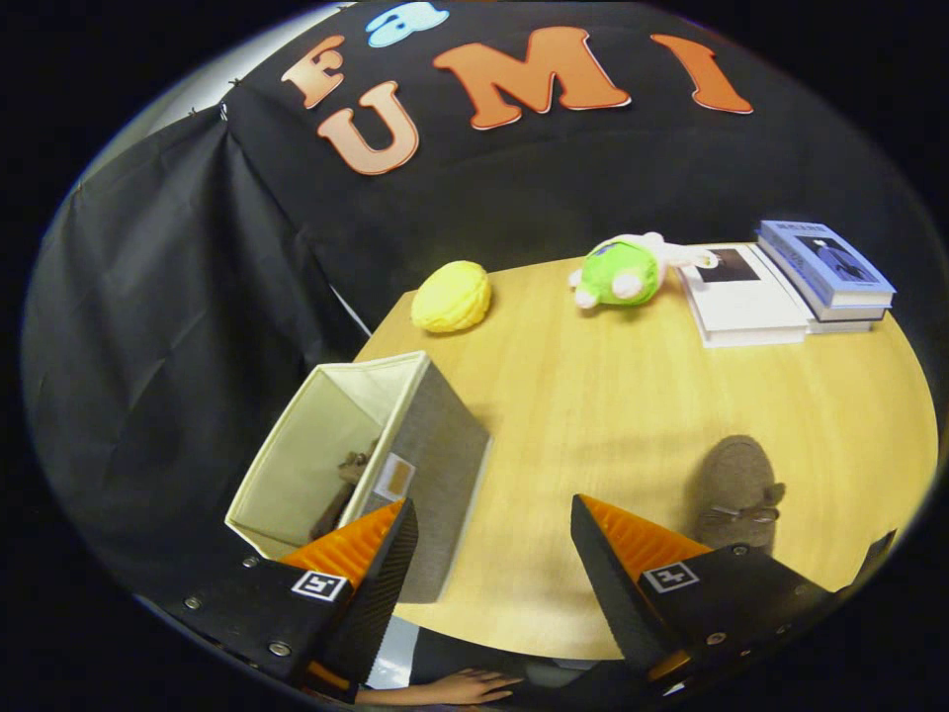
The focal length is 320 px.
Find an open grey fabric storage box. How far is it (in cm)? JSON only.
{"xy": [432, 445], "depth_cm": 29.8}
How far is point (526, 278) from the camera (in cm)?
68.6
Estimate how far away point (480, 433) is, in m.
0.395
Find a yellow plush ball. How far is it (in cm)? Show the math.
Location: (451, 295)
Edges: (413, 297), (491, 297)
Size in pixels = 491 - 413 = 78 px
Actual size ≈ 14.9 cm
Distance from the camera = focal length * actual size / size in pixels = 320 * 14.9 / 78 = 61.1 cm
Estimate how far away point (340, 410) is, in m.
0.416
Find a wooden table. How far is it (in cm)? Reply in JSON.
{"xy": [611, 396], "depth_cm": 38.8}
